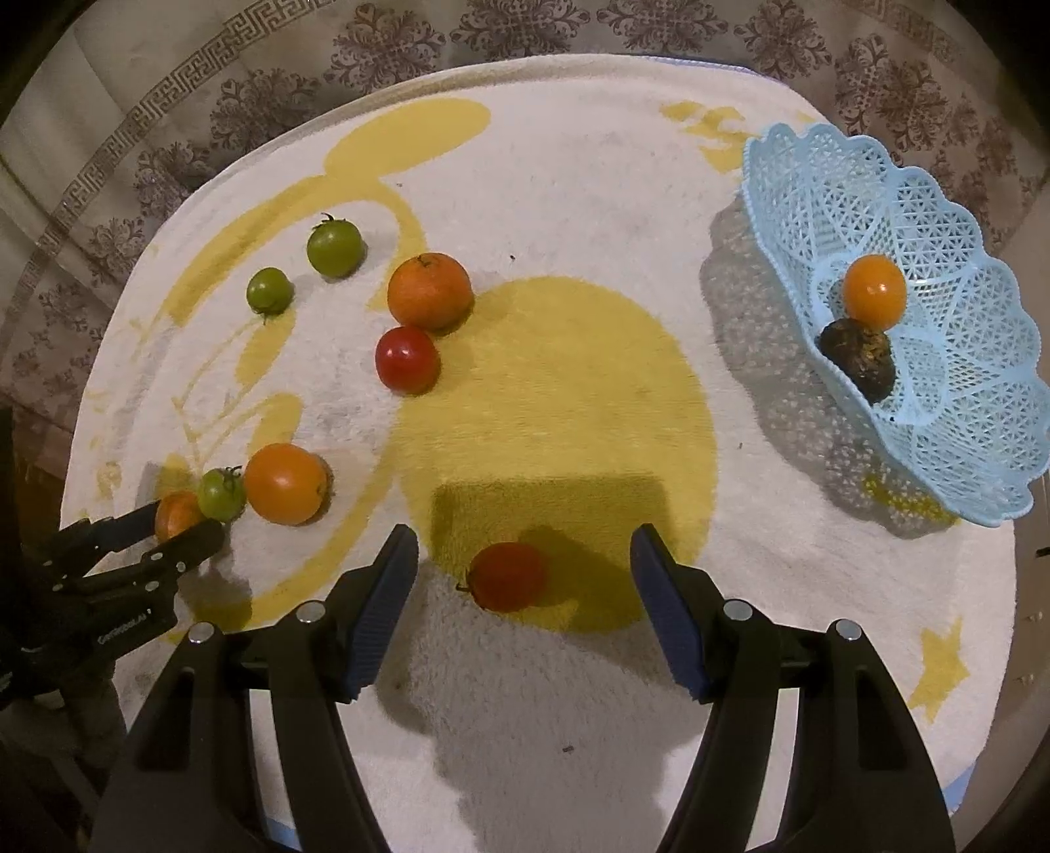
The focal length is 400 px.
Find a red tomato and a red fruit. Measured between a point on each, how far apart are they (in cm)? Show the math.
Red tomato: pixel (406, 353), depth: about 16.4 cm
Red fruit: pixel (508, 573), depth: about 13.0 cm
Difference across the image: about 9.1 cm
Depth difference = 16.4 - 13.0 = 3.4 cm
Straight-line distance = sqrt(difference across the image^2 + depth difference^2) = sqrt(9.1^2 + 3.4^2) = 9.7 cm
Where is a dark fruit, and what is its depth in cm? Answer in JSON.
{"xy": [858, 348], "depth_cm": 11.7}
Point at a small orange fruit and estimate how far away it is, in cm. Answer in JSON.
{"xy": [428, 291], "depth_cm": 16.4}
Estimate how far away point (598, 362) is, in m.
0.17
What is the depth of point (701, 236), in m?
0.18
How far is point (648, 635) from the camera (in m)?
0.13
